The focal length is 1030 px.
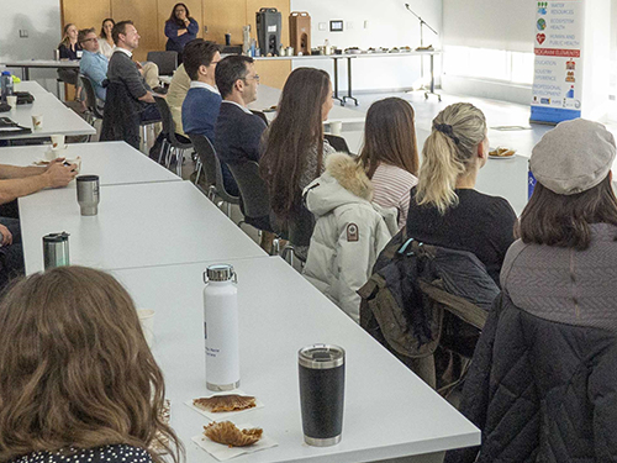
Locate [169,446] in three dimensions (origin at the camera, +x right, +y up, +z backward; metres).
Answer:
(-0.21, -0.32, -1.56)

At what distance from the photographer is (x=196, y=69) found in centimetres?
618

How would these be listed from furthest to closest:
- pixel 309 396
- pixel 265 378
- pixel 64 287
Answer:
1. pixel 265 378
2. pixel 309 396
3. pixel 64 287

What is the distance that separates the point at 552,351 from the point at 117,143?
12.5ft

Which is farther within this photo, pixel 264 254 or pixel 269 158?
pixel 269 158

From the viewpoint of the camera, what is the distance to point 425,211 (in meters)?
2.93

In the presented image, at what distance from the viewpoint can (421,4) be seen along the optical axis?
14.5 m

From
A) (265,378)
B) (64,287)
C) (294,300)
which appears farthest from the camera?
(294,300)

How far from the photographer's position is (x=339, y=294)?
320 cm

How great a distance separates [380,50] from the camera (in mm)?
12476

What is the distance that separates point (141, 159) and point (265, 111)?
1775 millimetres

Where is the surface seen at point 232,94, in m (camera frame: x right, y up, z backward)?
(-0.37, 0.67, -5.00)

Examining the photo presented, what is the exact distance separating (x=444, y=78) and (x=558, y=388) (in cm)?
1323

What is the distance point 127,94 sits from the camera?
24.2 ft

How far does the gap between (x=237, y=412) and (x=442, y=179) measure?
1.19 metres

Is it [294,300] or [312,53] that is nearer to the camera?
[294,300]

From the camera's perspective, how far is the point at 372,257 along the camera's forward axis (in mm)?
3199

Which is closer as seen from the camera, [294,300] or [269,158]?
[294,300]

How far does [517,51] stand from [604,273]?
1108 centimetres

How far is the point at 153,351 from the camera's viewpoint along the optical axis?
7.58 feet

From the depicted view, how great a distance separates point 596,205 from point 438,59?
41.4 feet

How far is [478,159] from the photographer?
2993mm

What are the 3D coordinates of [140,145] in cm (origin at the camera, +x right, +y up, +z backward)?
(-126, 66, -776)
